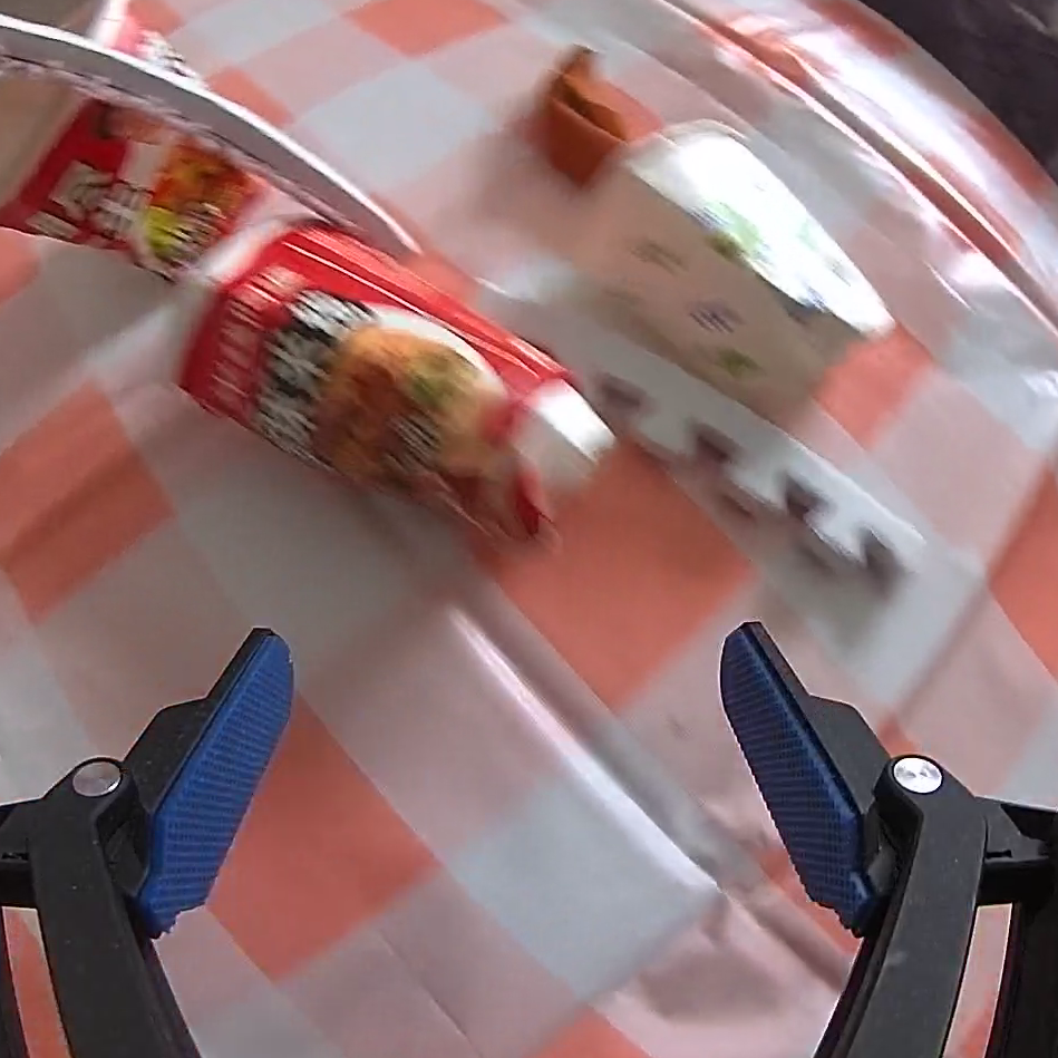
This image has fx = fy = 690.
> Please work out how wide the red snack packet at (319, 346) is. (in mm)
47
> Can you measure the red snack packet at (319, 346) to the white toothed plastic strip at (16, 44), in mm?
102
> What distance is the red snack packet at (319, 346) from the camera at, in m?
0.136
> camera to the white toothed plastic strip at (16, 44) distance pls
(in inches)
3.9
